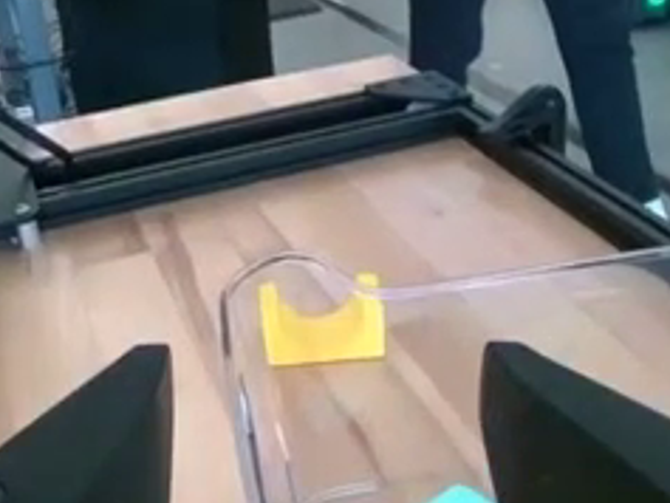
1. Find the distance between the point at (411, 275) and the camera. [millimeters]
508
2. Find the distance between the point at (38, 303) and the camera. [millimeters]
497
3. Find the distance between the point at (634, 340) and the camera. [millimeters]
449
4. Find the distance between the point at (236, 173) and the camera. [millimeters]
611
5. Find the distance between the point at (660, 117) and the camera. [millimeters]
2689
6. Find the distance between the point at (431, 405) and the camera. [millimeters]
415
